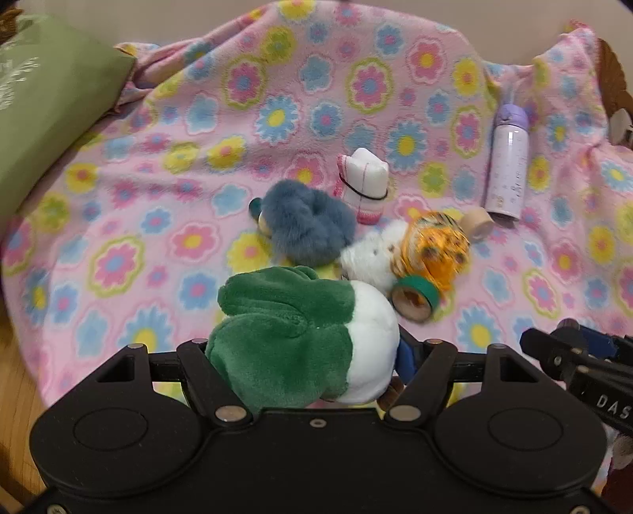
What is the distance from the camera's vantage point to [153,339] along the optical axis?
23.0 centimetres

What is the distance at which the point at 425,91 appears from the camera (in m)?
0.352

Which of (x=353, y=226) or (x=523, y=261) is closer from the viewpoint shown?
(x=353, y=226)

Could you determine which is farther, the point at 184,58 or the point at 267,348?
the point at 184,58

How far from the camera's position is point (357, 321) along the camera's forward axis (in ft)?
0.344

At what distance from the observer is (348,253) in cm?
28.7

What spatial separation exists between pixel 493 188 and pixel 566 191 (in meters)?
0.134

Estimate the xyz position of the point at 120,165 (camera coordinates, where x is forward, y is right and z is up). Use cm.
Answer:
(32.2, -27.3, 12.7)

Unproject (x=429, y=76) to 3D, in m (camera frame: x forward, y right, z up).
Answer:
(0.340, 0.156, 0.259)

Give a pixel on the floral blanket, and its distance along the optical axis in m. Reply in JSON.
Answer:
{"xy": [158, 198], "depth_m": 0.335}

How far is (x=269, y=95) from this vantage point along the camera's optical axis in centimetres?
36.7

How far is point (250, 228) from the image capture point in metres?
0.334

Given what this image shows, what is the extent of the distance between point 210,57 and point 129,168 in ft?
0.628

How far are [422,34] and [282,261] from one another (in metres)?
0.370

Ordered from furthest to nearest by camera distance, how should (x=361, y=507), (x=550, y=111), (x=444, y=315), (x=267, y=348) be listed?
1. (x=550, y=111)
2. (x=444, y=315)
3. (x=267, y=348)
4. (x=361, y=507)

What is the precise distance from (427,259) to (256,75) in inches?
12.80

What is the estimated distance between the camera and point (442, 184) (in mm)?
410

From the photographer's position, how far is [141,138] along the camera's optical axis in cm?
34.3
